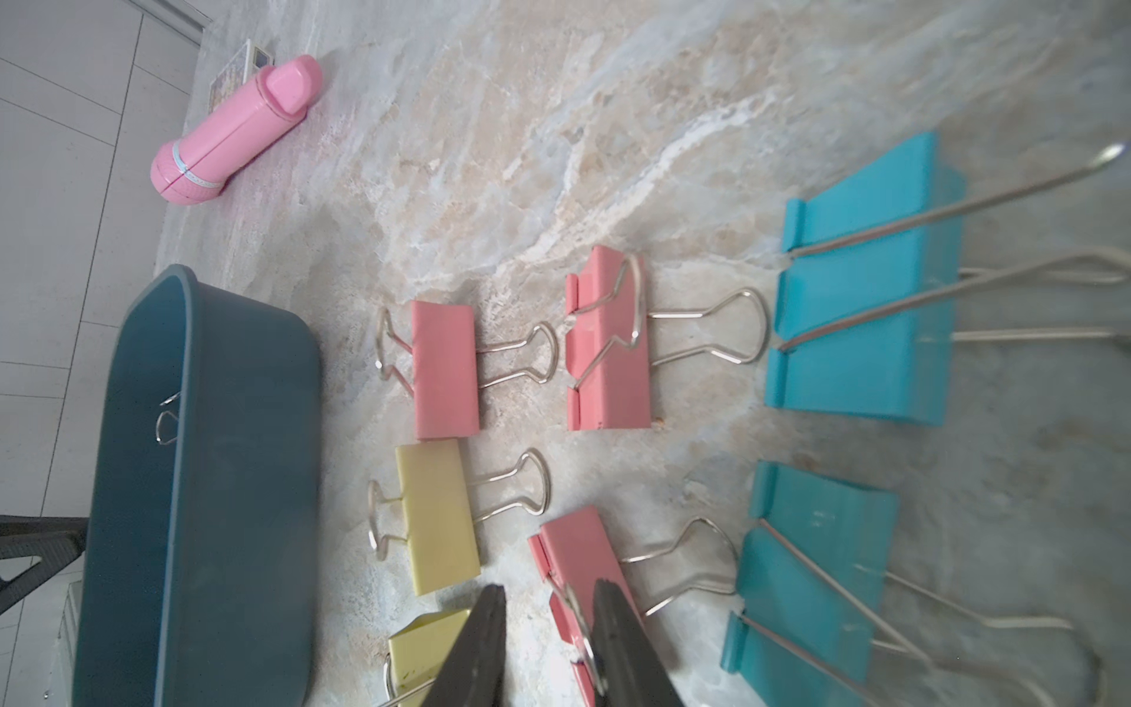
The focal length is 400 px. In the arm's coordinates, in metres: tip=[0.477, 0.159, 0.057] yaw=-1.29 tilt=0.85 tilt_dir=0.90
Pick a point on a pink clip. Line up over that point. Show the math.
Pink clip: at (588, 551)
Where the gripper would land: (586, 582)
Offset right in the picture ~ -0.002 m
Offset up in the picture ~ 0.006 m
Picture right, in the arm's axes = (cos(yaw), sin(yaw)) = (cos(-1.29), sin(-1.29)) = (0.277, -0.961)
Picture up, in the arm's axes = (-sin(yaw), cos(yaw)) = (0.961, 0.277)
Move = offset right * picture right + offset up * picture up = -0.002 * (0.277, -0.961) + 0.006 * (0.961, 0.277) = (0.005, 0.004) m
New position = tip + move = (0.477, 0.159) + (0.005, 0.004) = (0.482, 0.163) m
Length of the move = sqrt(0.005**2 + 0.004**2) = 0.006 m
Lined up to begin with (within 0.02 m)? 0.006 < 0.02, so yes
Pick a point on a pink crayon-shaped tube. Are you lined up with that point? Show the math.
Pink crayon-shaped tube: at (238, 128)
Where the gripper would land: (586, 582)
Offset right in the picture ~ -0.271 m
Offset up in the picture ~ 0.250 m
Picture right, in the arm's axes = (cos(yaw), sin(yaw)) = (cos(-1.29), sin(-1.29)) = (0.277, -0.961)
Picture up, in the arm's axes = (-sin(yaw), cos(yaw)) = (0.961, 0.277)
Move = offset right * picture right + offset up * picture up = -0.271 * (0.277, -0.961) + 0.250 * (0.961, 0.277) = (0.165, 0.330) m
New position = tip + move = (0.477, 0.159) + (0.165, 0.330) = (0.642, 0.489) m
Length of the move = sqrt(0.165**2 + 0.330**2) = 0.369 m
Lined up (within 0.02 m)? 0.369 >= 0.02, so no
